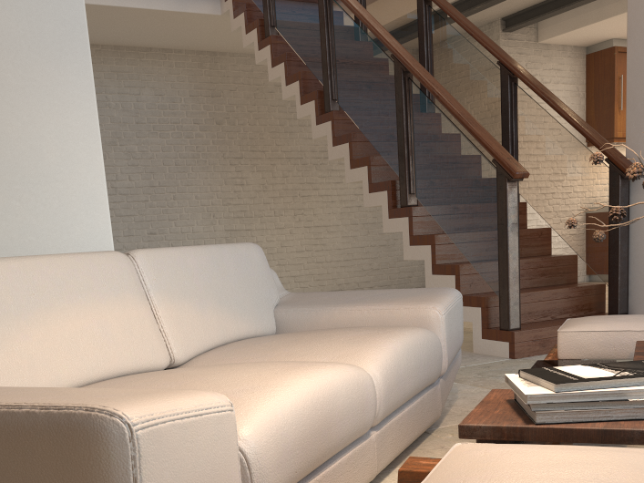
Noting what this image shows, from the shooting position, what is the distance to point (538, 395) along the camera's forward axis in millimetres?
1457

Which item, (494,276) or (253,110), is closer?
(494,276)

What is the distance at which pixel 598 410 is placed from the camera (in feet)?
4.72

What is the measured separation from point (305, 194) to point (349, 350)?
7735mm

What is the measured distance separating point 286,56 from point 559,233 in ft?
9.16

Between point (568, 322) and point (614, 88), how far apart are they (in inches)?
300

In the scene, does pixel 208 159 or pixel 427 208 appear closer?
pixel 427 208

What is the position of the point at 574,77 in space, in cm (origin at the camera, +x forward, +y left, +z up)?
(1003, -305, 194)

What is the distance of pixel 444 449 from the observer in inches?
106

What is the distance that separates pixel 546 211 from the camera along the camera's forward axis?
220 inches

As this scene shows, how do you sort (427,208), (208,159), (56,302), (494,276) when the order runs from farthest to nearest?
1. (208,159)
2. (427,208)
3. (494,276)
4. (56,302)

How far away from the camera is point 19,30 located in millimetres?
3042

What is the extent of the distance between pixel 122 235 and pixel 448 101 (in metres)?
5.02

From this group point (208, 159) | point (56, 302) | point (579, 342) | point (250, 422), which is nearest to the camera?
point (250, 422)

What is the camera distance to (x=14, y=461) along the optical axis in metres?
1.26

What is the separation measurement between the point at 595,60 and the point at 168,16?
5.06 m

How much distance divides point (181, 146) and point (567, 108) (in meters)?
5.06

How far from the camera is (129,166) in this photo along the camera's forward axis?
9090mm

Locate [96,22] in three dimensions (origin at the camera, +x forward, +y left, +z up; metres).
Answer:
(8.17, 2.12, 2.01)

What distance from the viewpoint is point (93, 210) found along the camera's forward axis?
3.13m

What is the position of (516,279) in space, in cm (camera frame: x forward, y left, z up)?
(459, -113, -21)

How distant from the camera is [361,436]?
2166 millimetres

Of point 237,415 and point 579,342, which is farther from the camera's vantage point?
point 579,342
